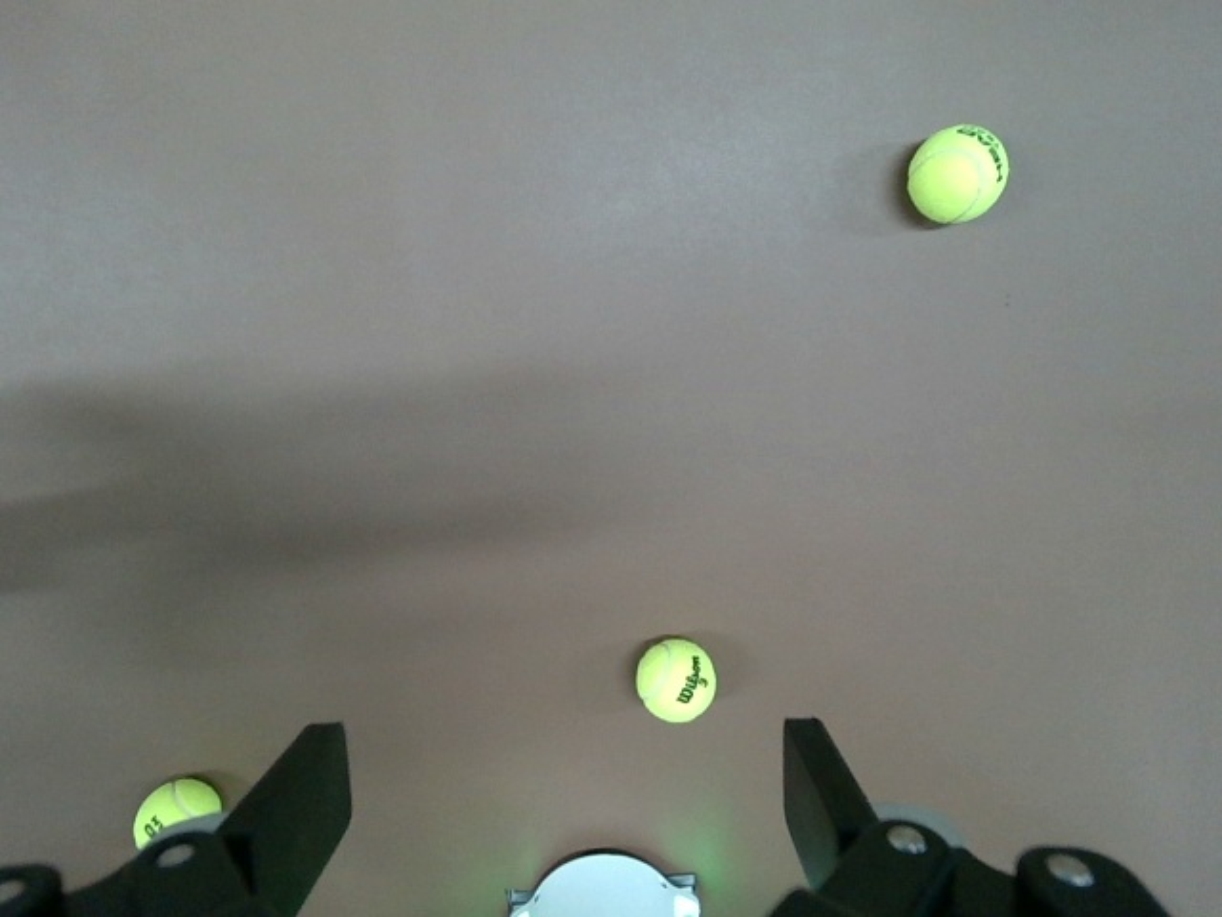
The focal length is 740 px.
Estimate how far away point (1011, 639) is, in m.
0.664
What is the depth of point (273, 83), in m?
0.531
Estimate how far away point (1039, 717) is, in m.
0.686
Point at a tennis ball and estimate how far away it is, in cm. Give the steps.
Position in the image: (961, 167)
Edges: (925, 141), (990, 206)
Span in pixels = √((990 − 925)² + (206 − 141)²) = 92 px
Real span ≈ 6.4 cm
Distance = focal length × real span ÷ span in pixels = 740 × 6.4 ÷ 92 = 51.5 cm
